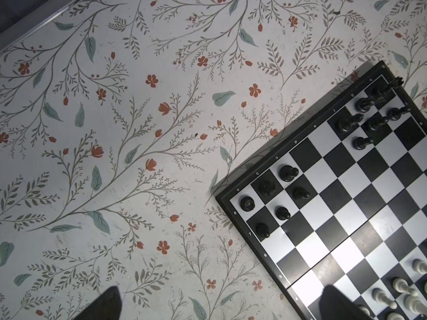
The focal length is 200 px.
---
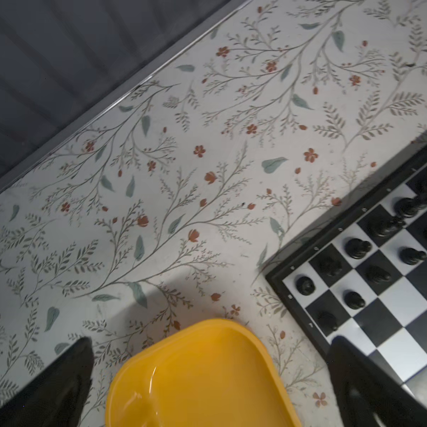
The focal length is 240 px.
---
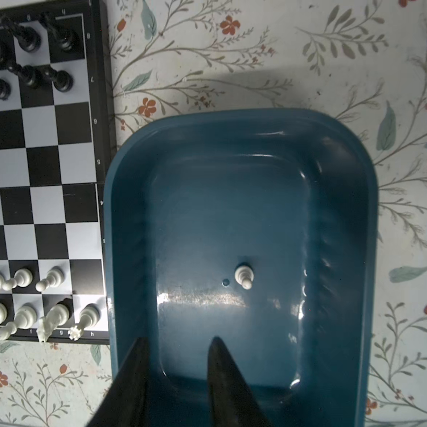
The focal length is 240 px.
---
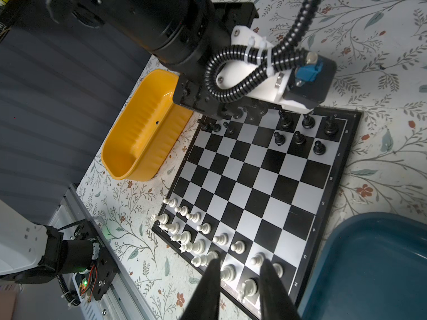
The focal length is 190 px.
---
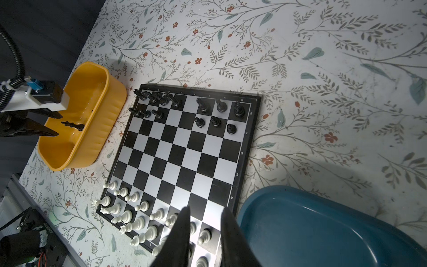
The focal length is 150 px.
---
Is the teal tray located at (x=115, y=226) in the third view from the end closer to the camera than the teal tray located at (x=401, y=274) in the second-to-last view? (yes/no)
yes
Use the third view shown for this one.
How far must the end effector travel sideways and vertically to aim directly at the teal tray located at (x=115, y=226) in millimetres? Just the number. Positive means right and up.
[-42, 5]
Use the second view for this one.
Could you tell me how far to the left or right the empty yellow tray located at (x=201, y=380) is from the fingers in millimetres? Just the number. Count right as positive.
-8
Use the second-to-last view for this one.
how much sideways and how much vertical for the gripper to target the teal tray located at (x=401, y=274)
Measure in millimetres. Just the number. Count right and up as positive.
[168, -95]
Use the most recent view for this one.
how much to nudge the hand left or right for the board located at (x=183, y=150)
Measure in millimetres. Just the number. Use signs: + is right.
-41
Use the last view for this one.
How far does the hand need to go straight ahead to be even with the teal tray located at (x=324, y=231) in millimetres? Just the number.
52
